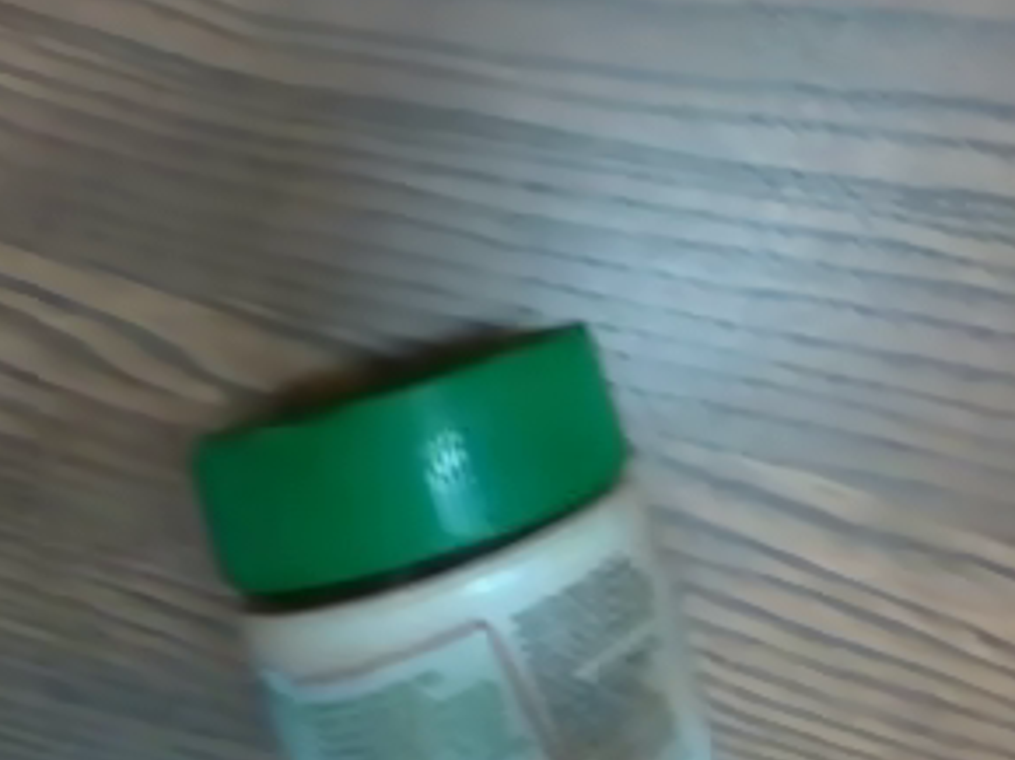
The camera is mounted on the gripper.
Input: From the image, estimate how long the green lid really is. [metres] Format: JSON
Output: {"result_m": 0.063}
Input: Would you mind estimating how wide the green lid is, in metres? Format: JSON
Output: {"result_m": 0.023}
